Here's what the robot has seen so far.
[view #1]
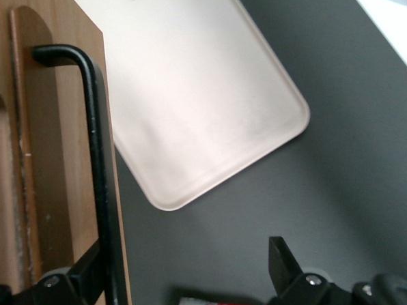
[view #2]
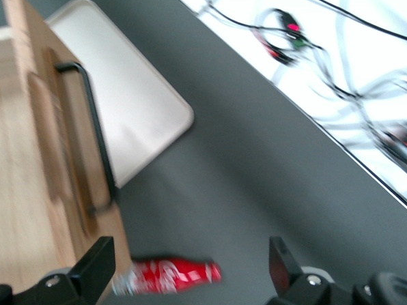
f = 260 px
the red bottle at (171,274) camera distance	471 mm
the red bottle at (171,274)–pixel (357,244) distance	363 mm
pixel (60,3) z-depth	586 mm
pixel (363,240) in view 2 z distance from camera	512 mm
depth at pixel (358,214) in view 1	384 mm
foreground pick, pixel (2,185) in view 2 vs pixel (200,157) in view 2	Pixel (2,185) in view 2
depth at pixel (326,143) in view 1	390 mm
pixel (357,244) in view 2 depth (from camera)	511 mm
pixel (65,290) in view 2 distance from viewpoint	91 mm
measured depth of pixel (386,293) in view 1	86 mm
